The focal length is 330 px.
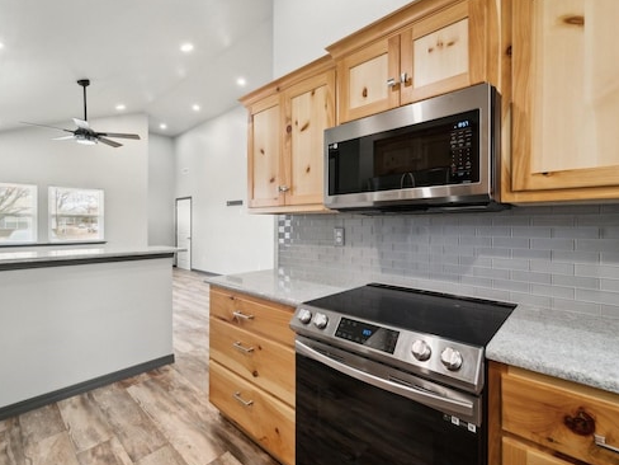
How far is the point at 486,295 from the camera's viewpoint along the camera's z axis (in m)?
1.52

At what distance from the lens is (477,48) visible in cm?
122

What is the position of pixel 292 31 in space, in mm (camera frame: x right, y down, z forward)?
(-128, -1612, 2593)

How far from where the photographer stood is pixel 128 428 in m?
2.19

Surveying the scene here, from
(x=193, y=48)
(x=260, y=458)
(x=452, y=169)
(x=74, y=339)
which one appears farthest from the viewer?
(x=193, y=48)

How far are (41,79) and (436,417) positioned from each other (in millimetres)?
5590

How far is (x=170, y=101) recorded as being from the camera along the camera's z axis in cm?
656

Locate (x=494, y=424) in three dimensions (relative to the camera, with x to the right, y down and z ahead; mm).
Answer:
(551, 570, 946)

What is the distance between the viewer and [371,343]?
1165 mm

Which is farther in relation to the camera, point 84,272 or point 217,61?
point 217,61

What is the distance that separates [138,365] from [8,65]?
357cm

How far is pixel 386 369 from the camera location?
3.68 ft

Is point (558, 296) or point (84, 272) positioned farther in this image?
point (84, 272)

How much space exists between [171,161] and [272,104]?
8.40 m

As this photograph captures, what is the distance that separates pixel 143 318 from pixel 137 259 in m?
0.52

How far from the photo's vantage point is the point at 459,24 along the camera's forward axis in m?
1.27

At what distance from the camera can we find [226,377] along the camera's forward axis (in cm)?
209

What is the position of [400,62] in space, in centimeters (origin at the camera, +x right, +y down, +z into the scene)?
(43, -79, 148)

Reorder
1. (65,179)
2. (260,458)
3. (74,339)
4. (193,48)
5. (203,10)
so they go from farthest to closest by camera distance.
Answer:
(65,179)
(193,48)
(203,10)
(74,339)
(260,458)

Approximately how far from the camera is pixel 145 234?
24.7ft

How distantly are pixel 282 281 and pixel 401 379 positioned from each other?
114 cm

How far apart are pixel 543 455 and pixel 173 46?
16.2 ft

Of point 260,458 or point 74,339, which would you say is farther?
point 74,339
